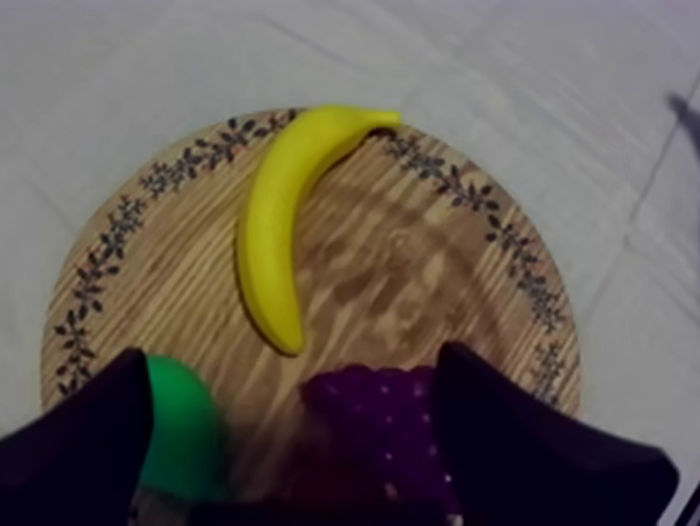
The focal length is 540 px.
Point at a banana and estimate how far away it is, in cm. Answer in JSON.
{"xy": [277, 210], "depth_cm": 31.1}
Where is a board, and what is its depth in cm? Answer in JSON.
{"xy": [403, 294], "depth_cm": 32.0}
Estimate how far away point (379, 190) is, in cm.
33.8
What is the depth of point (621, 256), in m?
0.32
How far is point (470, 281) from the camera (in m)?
0.32
